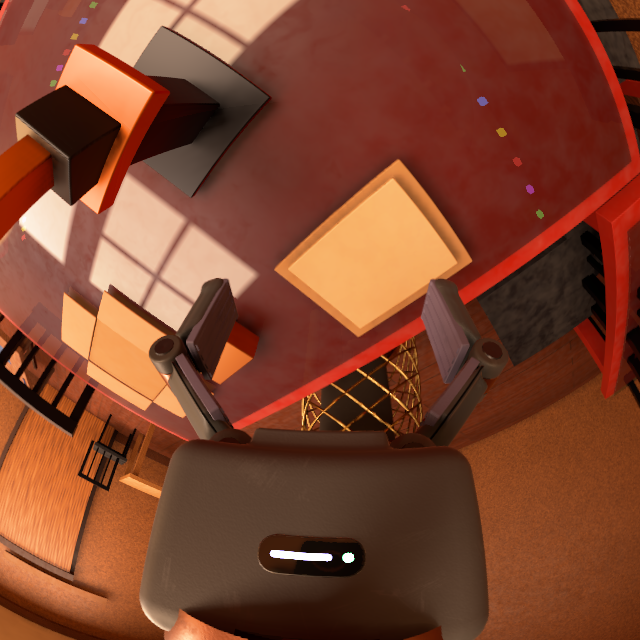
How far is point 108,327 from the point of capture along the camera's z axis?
1.576 ft

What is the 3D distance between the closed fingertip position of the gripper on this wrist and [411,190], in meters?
0.237

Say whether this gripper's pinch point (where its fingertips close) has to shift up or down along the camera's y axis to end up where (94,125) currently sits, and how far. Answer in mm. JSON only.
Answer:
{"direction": "up", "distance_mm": 102}

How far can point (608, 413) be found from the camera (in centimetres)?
146.4

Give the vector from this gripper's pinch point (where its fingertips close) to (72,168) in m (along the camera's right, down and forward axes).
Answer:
(-0.141, -0.072, -0.042)

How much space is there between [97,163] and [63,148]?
0.107ft

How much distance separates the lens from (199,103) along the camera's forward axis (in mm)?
188

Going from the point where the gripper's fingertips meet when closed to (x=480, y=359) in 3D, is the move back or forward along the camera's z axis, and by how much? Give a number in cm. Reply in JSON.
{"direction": "back", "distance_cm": 5.0}

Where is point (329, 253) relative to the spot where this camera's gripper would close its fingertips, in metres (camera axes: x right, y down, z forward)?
(0.008, -0.073, 0.213)

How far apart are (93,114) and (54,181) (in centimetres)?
4.8

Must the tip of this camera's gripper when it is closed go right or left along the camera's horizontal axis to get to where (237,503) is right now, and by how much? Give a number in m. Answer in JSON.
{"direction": "left", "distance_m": 0.020}

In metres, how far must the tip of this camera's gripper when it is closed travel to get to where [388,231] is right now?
0.225

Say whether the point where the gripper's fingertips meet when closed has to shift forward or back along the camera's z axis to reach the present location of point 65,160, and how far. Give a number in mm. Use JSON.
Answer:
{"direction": "back", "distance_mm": 49}

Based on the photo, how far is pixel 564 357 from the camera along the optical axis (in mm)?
1558

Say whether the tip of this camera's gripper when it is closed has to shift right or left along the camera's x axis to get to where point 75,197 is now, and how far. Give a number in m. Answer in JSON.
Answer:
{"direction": "left", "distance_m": 0.159}

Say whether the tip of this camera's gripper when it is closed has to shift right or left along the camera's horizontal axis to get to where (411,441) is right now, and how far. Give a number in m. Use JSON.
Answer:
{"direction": "right", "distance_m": 0.020}

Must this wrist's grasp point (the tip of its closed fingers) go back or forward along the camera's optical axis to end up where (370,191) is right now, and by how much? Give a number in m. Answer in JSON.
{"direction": "forward", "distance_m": 0.165}

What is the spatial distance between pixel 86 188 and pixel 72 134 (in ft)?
0.140

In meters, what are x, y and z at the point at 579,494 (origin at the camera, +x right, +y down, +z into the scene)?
(2.239, 1.506, 1.307)

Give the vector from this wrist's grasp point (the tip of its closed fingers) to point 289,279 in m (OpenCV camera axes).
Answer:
(-0.047, -0.046, 0.254)
